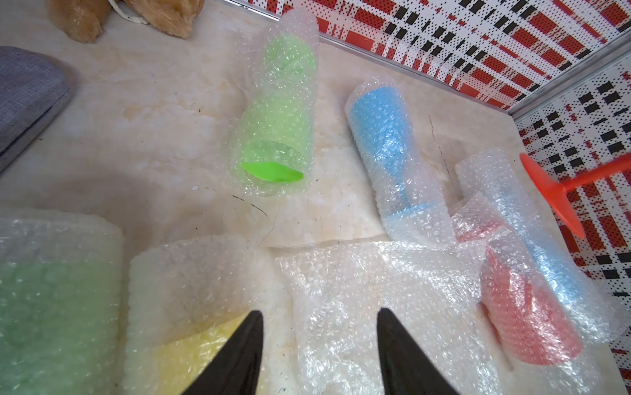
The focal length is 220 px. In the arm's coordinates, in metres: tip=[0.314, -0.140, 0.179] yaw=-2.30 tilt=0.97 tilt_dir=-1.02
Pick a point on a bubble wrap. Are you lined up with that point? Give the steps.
Bubble wrap: pixel (376, 290)
Spot straight below the gripper: (259, 312)
Offset right in the image ~ 0.147 m
Offset up in the image ~ 0.024 m
Image right, in the arm's axes = (cos(yaw), sin(yaw)) = (cos(-2.30), sin(-2.30)) = (-0.666, -0.746)
Image up, in the arm's axes = (-sin(yaw), cos(yaw)) = (0.746, -0.666)
Move = offset right * image right + offset up * image up = 0.147 * (-0.666, -0.746) + 0.024 * (0.746, -0.666) = (-0.080, -0.126) m
Target = tip + move = (0.314, -0.140) + (-0.080, -0.126) = (0.234, -0.266) m
Distance to move = sqrt((-0.080)**2 + (-0.126)**2) = 0.149 m
Lined up (within 0.02 m)? 0.149 >= 0.02, so no
